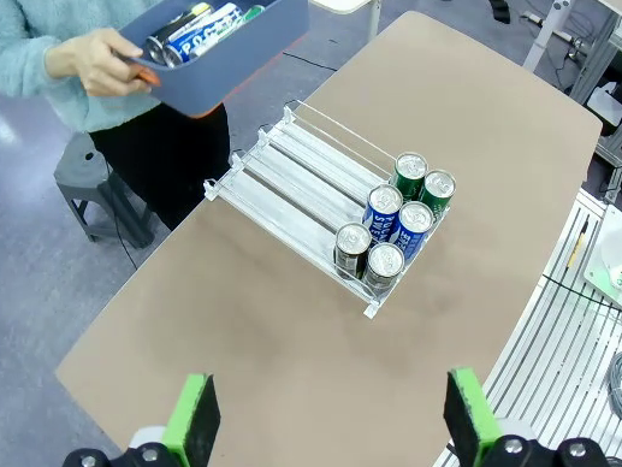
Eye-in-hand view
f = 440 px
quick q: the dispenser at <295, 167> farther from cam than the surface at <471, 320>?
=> Yes
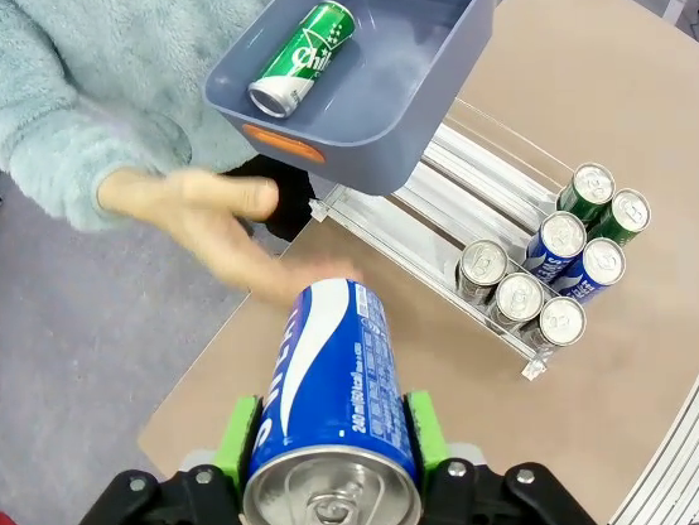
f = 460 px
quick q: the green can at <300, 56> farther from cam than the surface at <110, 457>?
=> No
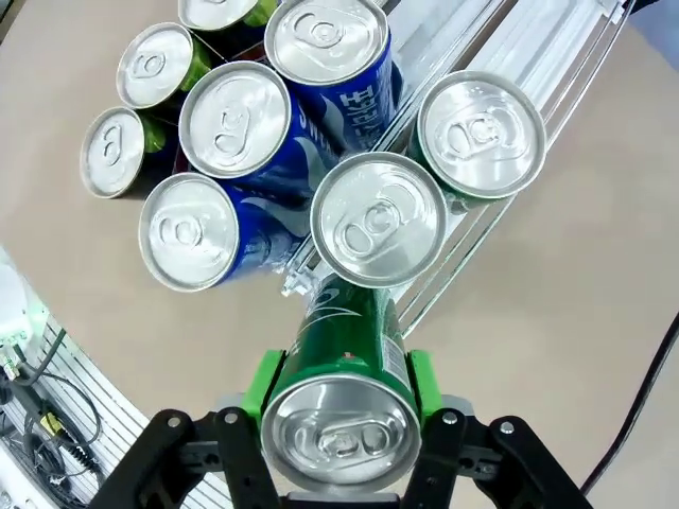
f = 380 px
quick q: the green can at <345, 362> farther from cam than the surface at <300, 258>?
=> No
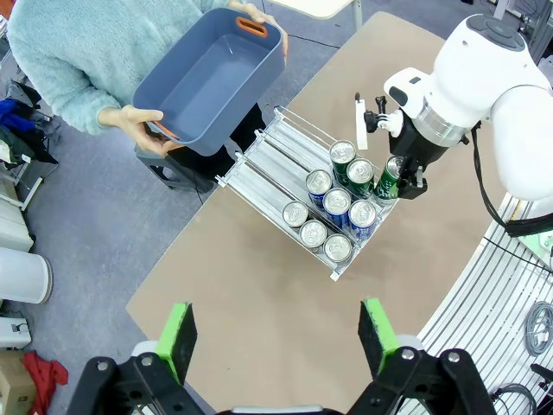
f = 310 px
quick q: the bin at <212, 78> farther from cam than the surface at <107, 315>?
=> No
